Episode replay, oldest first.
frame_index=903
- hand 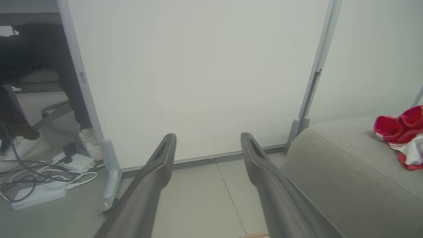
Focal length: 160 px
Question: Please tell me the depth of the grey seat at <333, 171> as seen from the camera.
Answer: The estimated depth of the grey seat at <333, 171> from the camera is 18.6 inches.

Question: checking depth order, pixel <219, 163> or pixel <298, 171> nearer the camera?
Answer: Comparing pixel <219, 163> with pixel <298, 171>, the nearer to the camera is pixel <298, 171>.

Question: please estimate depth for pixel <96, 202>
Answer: Pixel <96, 202> has a depth from the camera of 26.3 inches.

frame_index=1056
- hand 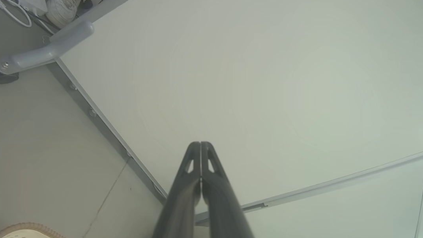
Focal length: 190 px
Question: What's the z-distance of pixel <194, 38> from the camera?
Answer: The camera sees pixel <194, 38> at a depth of 23.7 inches.

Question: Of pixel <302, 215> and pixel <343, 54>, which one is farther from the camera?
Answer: Checking pixel <343, 54> against pixel <302, 215>, the farther from the camera turns out to be pixel <302, 215>.

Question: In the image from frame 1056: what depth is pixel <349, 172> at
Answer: The camera sees pixel <349, 172> at a depth of 33.5 inches.

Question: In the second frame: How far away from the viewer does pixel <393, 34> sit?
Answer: Looking through the camera, pixel <393, 34> is about 23.2 inches away.

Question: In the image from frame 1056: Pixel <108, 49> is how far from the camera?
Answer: The photo places pixel <108, 49> at a depth of 24.1 inches.

